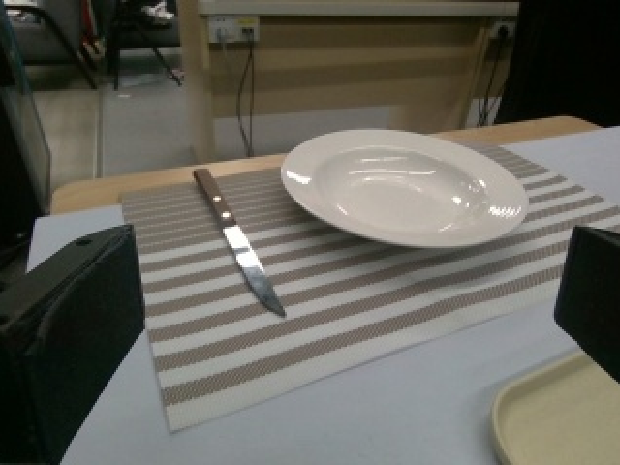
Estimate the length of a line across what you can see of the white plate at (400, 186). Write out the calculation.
Physical size ≈ 20.6 cm
Edge pixels: (284, 164), (525, 213)
Size in pixels = sqrt((525 - 284)^2 + (213 - 164)^2) = 246 px
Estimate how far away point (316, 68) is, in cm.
164.2
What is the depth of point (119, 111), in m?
2.512
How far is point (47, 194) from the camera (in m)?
1.543
